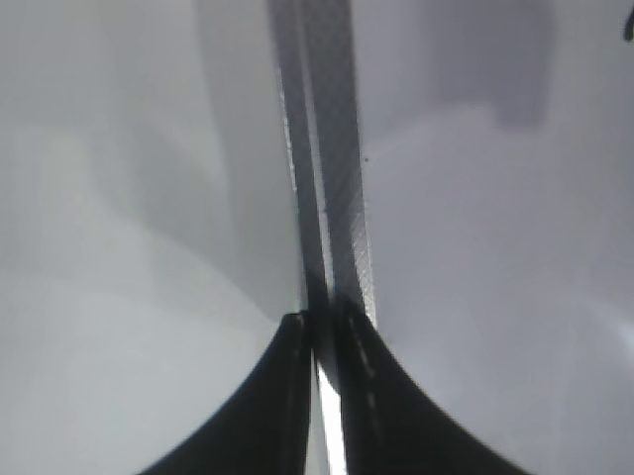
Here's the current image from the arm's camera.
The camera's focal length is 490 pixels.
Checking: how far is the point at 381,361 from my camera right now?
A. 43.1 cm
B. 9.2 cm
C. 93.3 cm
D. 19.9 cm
B.
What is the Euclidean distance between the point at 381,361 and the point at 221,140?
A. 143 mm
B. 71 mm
B.
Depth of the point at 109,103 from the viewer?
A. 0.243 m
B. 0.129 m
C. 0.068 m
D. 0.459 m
B.
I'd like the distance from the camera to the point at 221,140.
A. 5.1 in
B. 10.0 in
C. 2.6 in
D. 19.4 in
A.
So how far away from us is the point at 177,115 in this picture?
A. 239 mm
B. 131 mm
B.
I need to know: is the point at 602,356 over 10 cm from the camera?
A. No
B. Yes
B.
